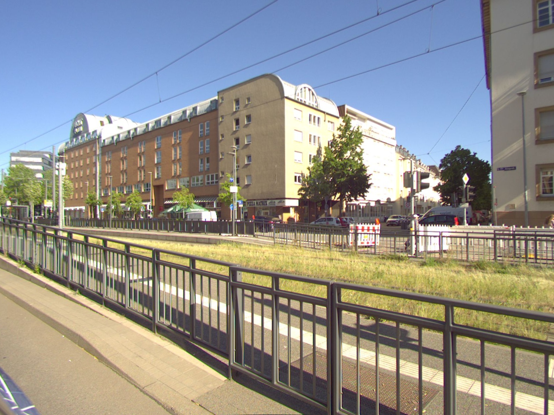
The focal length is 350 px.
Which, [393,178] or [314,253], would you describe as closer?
[314,253]

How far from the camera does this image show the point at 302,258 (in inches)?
469

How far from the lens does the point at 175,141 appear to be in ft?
199

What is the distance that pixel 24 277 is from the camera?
7075 mm

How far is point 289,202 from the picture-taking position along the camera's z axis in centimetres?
4364

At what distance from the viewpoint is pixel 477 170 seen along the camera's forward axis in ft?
165

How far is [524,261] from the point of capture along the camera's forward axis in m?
10.8

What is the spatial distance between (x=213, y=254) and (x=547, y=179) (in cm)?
2308

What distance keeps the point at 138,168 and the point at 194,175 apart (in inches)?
767

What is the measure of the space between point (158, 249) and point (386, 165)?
6061 centimetres

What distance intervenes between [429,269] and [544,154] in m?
15.9

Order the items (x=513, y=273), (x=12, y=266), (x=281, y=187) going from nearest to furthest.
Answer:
1. (x=12, y=266)
2. (x=513, y=273)
3. (x=281, y=187)

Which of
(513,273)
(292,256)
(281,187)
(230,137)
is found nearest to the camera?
(513,273)

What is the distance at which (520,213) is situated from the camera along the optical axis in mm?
20328

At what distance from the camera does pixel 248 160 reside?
47.9 m

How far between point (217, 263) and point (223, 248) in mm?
5308

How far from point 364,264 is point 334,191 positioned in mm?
33737

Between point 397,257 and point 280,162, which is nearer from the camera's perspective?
point 397,257

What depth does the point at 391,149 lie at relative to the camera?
70.2 meters

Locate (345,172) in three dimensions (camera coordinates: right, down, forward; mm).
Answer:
(8330, -4151, 42173)

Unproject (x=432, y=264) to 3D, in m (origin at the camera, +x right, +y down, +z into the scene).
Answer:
(4.49, 1.60, 10.05)

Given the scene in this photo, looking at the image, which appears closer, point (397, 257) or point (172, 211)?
point (397, 257)

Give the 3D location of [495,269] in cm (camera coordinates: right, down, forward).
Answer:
(575, 158, 916)
